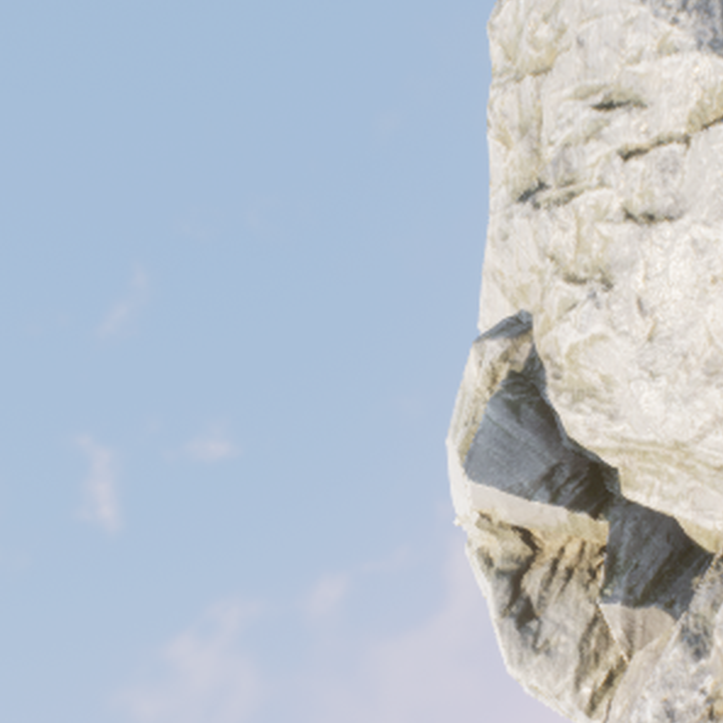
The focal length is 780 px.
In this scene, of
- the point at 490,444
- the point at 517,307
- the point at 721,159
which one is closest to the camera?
the point at 721,159

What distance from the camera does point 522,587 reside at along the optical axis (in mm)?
17881

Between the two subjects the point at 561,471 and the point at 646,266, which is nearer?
the point at 646,266

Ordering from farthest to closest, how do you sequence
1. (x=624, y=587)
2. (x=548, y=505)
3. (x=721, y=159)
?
(x=548, y=505), (x=624, y=587), (x=721, y=159)

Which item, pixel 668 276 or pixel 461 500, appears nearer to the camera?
pixel 668 276

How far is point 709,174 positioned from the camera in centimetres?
1070

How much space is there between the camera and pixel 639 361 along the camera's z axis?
1272 cm

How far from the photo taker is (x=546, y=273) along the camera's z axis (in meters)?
16.2

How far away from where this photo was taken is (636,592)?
14.2m

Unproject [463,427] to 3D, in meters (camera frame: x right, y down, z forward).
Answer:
(2.70, 1.72, 19.18)

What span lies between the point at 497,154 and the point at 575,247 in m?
5.39

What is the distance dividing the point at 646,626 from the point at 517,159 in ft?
35.4

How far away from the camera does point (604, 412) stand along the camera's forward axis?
46.6 ft

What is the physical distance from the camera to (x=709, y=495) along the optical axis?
40.7 ft

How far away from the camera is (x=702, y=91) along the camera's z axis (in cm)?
1092

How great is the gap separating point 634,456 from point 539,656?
595 cm

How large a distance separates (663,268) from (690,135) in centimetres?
195

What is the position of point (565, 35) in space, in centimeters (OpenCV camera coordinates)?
(397, -596, 1506)

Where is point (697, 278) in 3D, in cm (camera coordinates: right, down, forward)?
(509, -120, 1128)

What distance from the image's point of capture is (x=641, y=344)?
12668 mm

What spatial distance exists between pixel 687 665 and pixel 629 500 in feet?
14.1

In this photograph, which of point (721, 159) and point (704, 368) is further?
point (704, 368)

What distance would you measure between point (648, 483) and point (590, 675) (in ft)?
17.2
